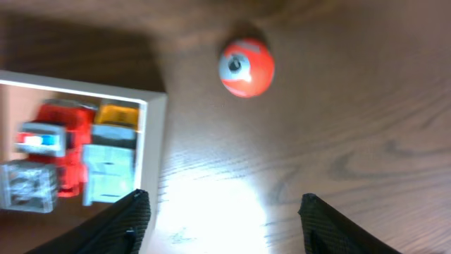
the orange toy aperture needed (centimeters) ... 5.5
